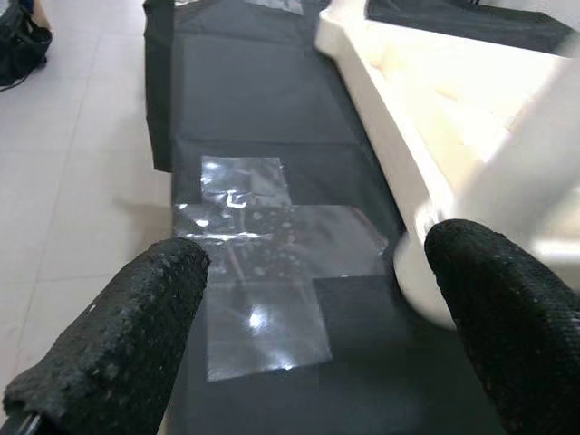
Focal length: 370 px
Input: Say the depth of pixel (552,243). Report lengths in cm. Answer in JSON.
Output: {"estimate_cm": 16.7}
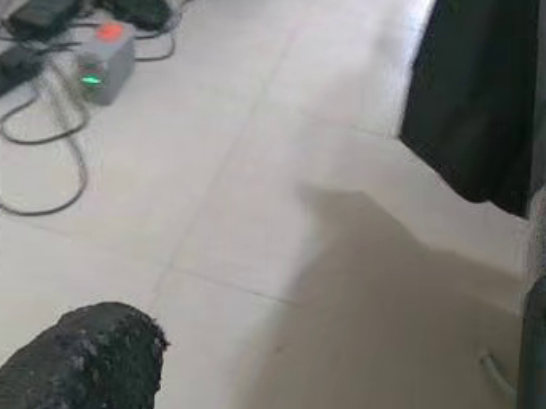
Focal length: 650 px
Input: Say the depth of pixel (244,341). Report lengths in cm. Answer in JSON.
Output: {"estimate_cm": 100.8}
